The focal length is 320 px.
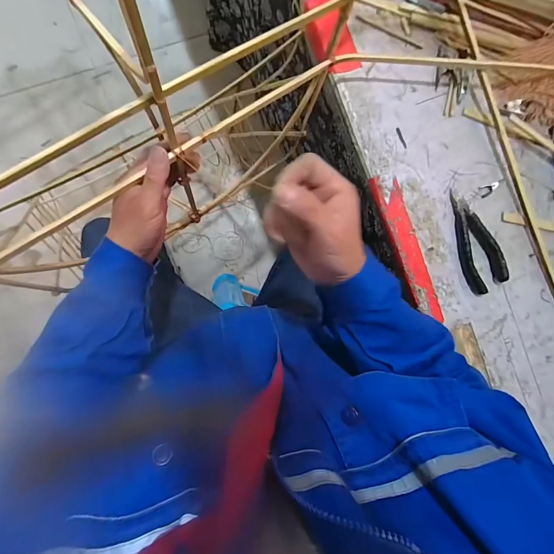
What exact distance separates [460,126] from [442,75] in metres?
0.080

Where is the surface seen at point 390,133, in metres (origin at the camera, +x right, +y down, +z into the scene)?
(0.166, -0.209, 0.464)

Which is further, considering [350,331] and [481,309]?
[481,309]

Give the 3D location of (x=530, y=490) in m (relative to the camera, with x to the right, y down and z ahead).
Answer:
(0.163, 0.138, 0.205)

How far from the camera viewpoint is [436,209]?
474 millimetres

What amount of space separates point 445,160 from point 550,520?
0.440 m

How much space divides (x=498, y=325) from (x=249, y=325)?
0.383 meters

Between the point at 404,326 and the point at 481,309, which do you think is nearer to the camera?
the point at 404,326

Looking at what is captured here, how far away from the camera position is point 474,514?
0.634ft

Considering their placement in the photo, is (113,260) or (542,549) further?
(113,260)

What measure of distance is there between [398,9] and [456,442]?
564 mm

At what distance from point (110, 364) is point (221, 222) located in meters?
0.880

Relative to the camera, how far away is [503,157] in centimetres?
47.9

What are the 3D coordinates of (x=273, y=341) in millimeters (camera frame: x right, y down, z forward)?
(-5, 78, 386)

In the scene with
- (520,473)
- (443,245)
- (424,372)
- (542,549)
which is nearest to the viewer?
(542,549)

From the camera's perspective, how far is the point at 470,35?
1.489 ft

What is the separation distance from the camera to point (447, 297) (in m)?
0.478

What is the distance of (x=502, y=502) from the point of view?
0.654ft

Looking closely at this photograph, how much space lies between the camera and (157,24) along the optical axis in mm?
1201

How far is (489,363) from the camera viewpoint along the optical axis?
49.0cm

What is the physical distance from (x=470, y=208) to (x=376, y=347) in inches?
11.47

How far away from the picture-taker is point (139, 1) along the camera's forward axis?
117.0 centimetres

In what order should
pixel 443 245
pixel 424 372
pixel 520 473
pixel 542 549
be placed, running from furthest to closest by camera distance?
pixel 443 245 → pixel 424 372 → pixel 520 473 → pixel 542 549
